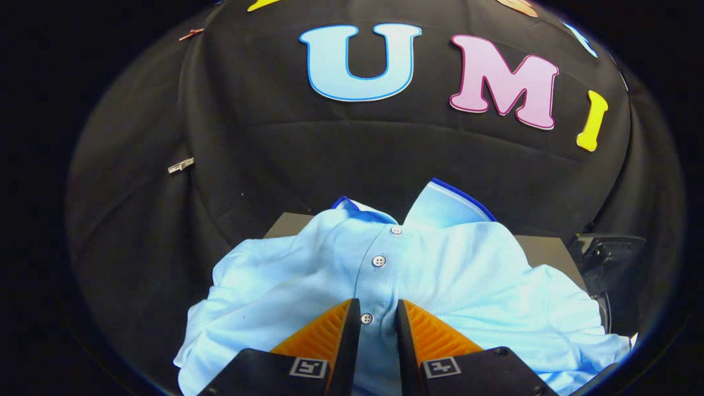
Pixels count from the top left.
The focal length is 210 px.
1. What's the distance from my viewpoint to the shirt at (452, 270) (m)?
0.140 m
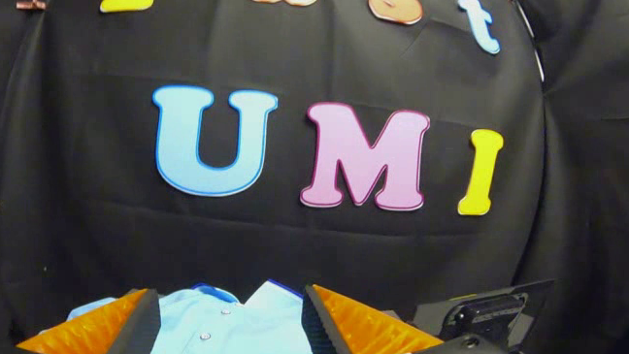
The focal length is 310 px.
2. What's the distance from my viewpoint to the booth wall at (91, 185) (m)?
0.696 m
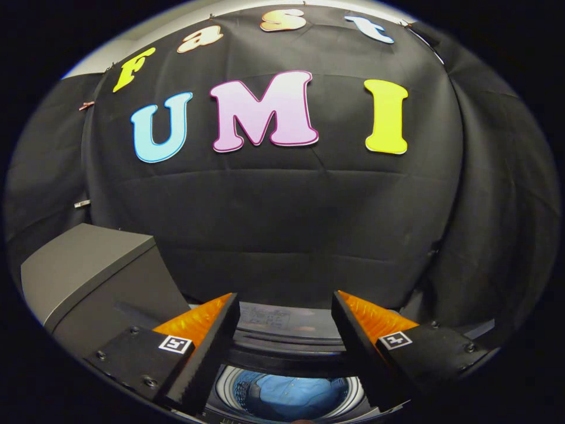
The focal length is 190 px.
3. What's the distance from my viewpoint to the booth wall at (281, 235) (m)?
0.699 m
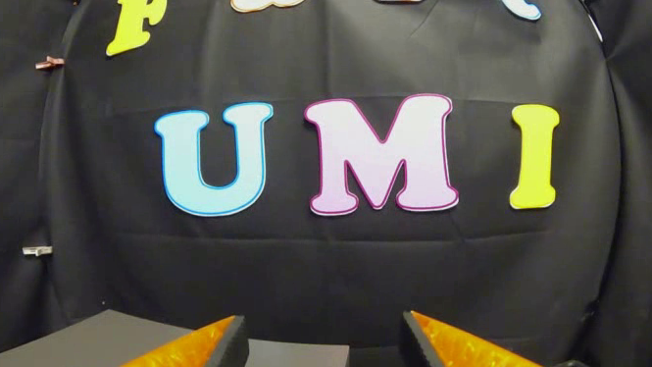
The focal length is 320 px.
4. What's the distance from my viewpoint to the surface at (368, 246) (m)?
0.756 m
